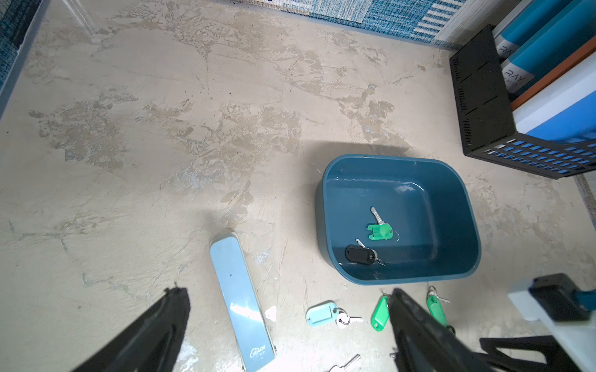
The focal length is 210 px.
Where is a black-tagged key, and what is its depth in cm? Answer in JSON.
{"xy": [358, 254], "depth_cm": 32.5}
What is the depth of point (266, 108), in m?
0.372
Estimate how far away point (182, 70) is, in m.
0.359
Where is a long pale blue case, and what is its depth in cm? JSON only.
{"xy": [257, 353], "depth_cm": 22.4}
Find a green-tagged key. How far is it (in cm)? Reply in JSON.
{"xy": [381, 230], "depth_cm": 34.4}
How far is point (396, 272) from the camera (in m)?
0.308
